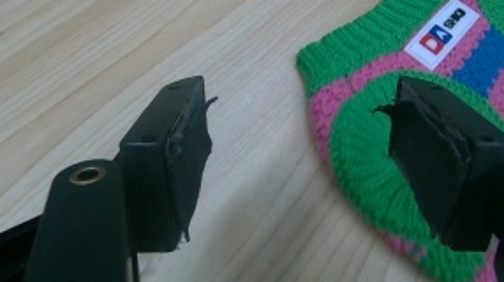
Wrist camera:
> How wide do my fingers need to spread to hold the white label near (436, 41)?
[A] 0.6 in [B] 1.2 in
A
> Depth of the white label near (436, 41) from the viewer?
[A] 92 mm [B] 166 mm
B
